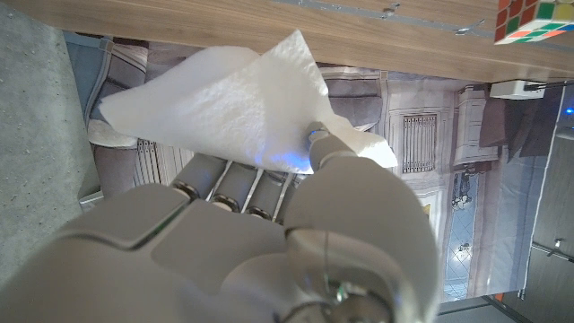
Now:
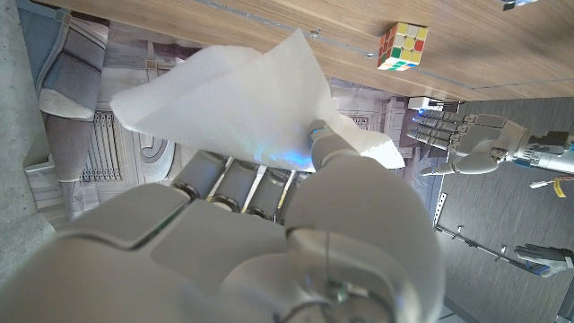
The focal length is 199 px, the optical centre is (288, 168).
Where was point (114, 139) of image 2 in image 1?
[157, 164]
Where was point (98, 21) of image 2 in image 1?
[138, 43]
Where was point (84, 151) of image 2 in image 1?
[129, 180]
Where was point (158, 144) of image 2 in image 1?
hidden
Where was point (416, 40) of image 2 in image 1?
out of view
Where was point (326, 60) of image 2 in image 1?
[388, 49]
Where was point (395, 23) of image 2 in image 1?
out of view
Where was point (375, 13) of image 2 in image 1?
out of view
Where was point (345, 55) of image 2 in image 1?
[420, 37]
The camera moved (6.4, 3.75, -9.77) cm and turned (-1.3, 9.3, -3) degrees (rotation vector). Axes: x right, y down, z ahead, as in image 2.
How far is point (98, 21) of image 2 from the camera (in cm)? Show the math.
In image 1: (138, 43)
Lens distortion: small, but non-square pixels can throw off triangulation
Depth by eye ~ 52.1 cm
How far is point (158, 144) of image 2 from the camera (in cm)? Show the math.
In image 1: hidden, so can't triangulate
Depth by eye ~ 63.7 cm
